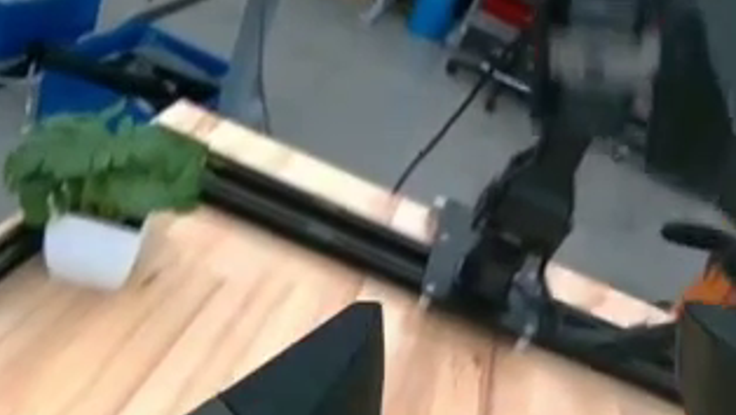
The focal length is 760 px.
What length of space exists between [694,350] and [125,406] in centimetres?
49.8

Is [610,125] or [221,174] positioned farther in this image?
[221,174]

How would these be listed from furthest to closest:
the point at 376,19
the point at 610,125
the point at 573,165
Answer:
1. the point at 376,19
2. the point at 573,165
3. the point at 610,125

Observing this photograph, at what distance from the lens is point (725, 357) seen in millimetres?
85

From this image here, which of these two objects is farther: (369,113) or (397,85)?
(397,85)

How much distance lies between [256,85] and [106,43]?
512 millimetres

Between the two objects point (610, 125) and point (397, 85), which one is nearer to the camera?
point (610, 125)

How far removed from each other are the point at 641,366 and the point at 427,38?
12.082 feet

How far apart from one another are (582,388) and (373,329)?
68.2 centimetres

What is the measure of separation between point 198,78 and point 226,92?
21.4 cm

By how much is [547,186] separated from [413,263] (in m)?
0.174

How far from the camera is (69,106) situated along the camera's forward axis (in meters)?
2.241

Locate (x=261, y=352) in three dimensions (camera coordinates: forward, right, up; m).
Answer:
(0.620, -0.083, -0.116)

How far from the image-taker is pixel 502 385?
0.689 meters

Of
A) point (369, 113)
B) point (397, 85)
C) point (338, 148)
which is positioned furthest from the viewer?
point (397, 85)

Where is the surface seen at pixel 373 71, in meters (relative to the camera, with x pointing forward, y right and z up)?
(3.729, 0.039, 0.663)

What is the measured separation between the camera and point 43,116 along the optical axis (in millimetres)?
2280

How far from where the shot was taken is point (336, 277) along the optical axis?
2.431 feet

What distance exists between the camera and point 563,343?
751 millimetres

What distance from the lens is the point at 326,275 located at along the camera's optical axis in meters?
0.740

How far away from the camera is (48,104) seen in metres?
2.260

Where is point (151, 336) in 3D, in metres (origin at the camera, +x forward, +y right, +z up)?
(0.597, -0.161, -0.097)

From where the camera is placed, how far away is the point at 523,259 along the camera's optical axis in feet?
2.418
